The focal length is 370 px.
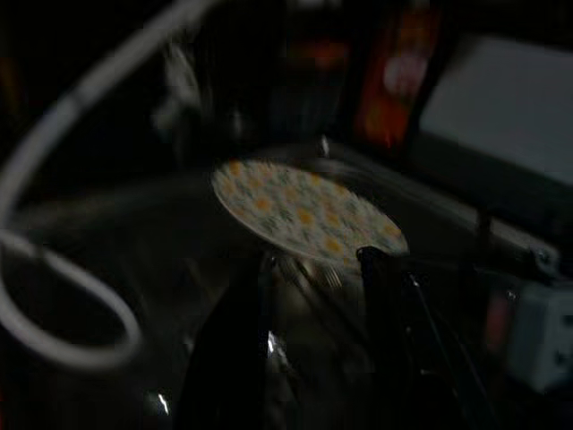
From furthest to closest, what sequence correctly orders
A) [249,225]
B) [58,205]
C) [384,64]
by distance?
[384,64] → [58,205] → [249,225]

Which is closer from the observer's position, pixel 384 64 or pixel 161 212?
pixel 161 212

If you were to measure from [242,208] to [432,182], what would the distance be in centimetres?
37.1

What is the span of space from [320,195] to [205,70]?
0.207 m

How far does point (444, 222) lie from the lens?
530 mm

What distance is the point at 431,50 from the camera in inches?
23.02

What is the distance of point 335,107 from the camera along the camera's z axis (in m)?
0.633

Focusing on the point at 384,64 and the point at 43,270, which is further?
the point at 384,64

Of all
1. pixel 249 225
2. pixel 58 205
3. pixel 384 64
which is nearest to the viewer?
pixel 249 225

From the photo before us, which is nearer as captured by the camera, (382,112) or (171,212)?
(171,212)

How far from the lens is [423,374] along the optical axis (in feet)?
0.211

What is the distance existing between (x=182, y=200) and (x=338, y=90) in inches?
13.30

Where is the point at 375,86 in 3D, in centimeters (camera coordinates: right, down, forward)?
(15.3, -21.0, 63.0)

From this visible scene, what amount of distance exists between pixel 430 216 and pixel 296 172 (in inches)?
9.58

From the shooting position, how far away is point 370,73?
629 mm

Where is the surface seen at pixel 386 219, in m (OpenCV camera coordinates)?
(0.111, 0.014, 0.406)

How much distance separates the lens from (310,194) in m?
0.392

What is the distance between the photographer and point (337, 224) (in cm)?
35.8

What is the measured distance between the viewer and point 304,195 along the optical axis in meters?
0.385

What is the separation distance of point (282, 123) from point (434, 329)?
0.566m

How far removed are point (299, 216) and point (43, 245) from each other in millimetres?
240

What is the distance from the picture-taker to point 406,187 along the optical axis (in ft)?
1.868

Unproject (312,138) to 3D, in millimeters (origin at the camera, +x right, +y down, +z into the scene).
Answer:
(43, -119, 629)
